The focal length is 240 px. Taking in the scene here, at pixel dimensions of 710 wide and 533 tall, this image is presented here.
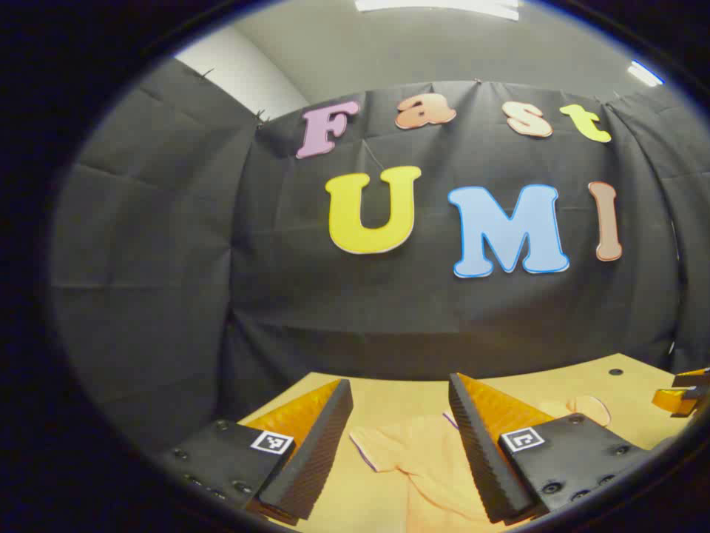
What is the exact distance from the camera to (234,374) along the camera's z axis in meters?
0.969

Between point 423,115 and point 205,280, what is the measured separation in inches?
50.92

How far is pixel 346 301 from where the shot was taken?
0.817 m

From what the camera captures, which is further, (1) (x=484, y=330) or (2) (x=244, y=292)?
(2) (x=244, y=292)

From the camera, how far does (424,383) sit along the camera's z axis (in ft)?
2.131

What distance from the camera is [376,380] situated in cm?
71.3

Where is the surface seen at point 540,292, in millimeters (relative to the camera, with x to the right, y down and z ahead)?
(570, 93, 566)

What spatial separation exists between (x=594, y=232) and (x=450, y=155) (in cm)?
62.9

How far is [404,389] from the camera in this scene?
0.626 m

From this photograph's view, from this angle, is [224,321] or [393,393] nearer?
[393,393]

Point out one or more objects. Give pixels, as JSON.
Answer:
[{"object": "table", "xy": [629, 385]}]

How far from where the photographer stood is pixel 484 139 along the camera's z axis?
69.0cm

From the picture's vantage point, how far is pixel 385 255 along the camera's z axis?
0.795 m

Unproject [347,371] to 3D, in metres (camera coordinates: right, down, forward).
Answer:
(-0.041, 0.434, 0.795)

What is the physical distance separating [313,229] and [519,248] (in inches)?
28.93

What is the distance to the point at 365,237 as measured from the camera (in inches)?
32.78

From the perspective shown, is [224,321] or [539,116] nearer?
[539,116]

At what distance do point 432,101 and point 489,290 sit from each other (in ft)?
3.282
